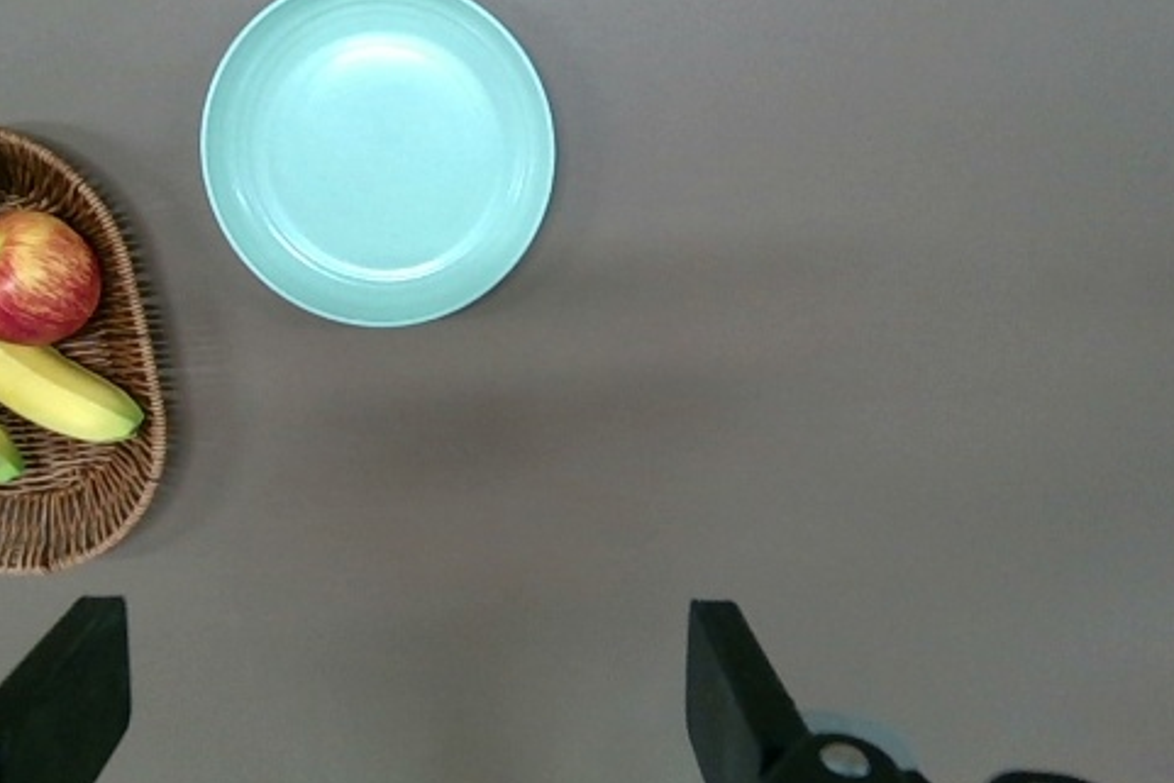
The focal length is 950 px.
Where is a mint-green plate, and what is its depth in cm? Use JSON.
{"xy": [379, 140], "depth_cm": 54.2}
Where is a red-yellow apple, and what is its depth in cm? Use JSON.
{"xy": [28, 274], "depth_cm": 50.3}
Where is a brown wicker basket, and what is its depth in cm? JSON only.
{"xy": [81, 493], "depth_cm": 59.2}
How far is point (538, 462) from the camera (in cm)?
58.2
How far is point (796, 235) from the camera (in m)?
0.546
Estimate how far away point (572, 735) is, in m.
0.619
